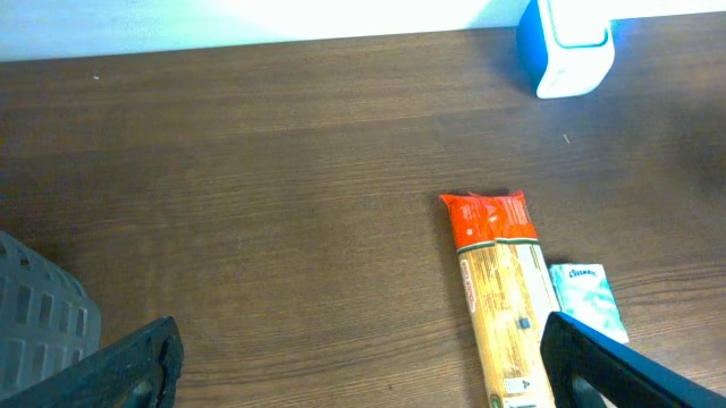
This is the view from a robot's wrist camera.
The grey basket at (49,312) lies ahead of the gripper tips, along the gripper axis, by 5.0 in.
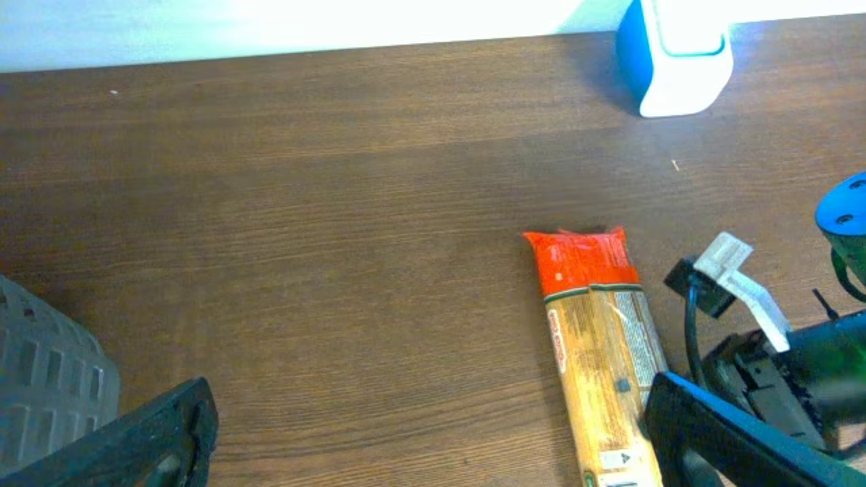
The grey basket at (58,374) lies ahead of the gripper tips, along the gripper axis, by 5.0 in.
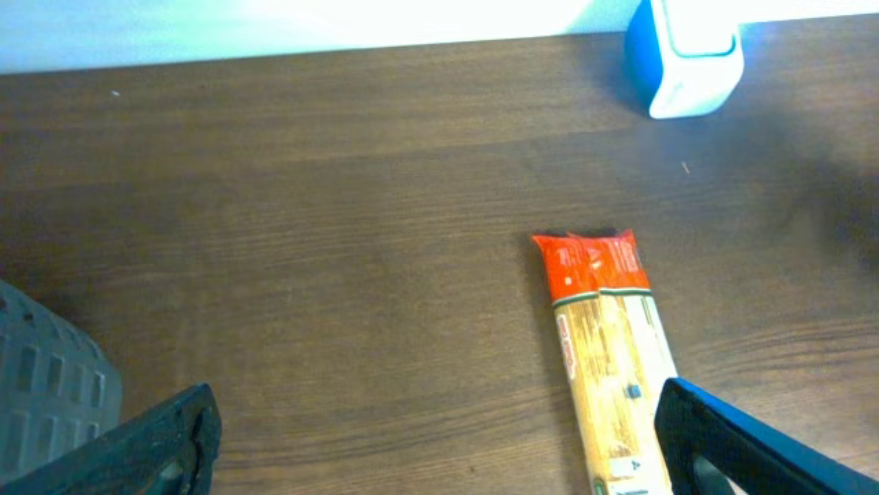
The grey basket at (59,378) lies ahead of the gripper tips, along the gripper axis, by 5.0 in.
